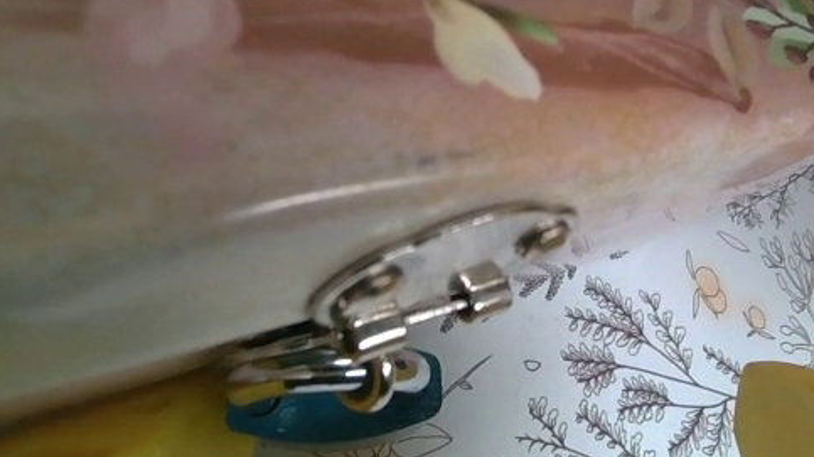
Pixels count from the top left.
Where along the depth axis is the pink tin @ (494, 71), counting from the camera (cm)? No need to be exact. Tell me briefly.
Approximately 5 centimeters.
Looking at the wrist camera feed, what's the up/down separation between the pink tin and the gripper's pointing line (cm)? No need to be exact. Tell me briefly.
You need 6 centimeters up.
